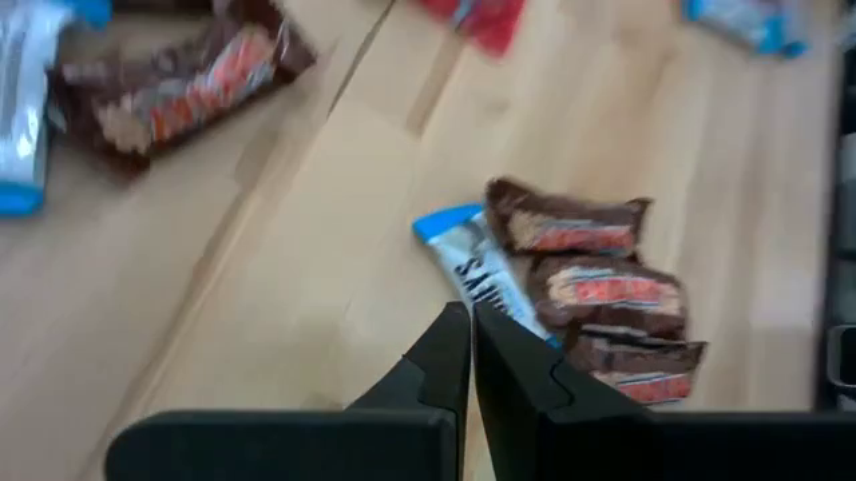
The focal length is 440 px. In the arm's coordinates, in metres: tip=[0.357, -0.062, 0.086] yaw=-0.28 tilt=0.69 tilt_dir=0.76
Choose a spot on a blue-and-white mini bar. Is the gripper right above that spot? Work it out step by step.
Blue-and-white mini bar: pixel (484, 278)
Going straight down, the gripper lands at: (374, 332)
Gap right in the picture: about 0.048 m
Gap up in the picture: about 0.024 m
Picture right, in the arm's axes = (cos(yaw), sin(yaw)) = (cos(-0.28), sin(-0.28)) = (0.961, -0.276)
Picture up, in the arm's axes = (-sin(yaw), cos(yaw)) = (0.276, 0.961)
Move = gap right * picture right + gap up * picture up = 0.048 * (0.961, -0.276) + 0.024 * (0.276, 0.961) = (0.053, 0.010) m
Goal = tip + move = (0.357, -0.062) + (0.053, 0.010) = (0.410, -0.052) m
Distance to move = sqrt(0.053^2 + 0.010^2) = 0.054 m
Lined up (within 0.02 m)? 0.054 >= 0.02, so no
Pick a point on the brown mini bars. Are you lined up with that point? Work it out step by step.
Brown mini bars: pixel (605, 310)
Going straight down, the gripper lands at: (374, 332)
Gap right in the picture: about 0.115 m
Gap up in the picture: about 0.011 m
Picture right, in the arm's axes = (cos(yaw), sin(yaw)) = (cos(-0.28), sin(-0.28)) = (0.961, -0.276)
Picture up, in the arm's axes = (-sin(yaw), cos(yaw)) = (0.276, 0.961)
Move = gap right * picture right + gap up * picture up = 0.115 * (0.961, -0.276) + 0.011 * (0.276, 0.961) = (0.114, -0.021) m
Goal = tip + move = (0.357, -0.062) + (0.114, -0.021) = (0.471, -0.083) m
Distance to move = sqrt(0.114^2 + (-0.021)^2) = 0.116 m
Lined up (within 0.02 m)? 0.116 >= 0.02, so no
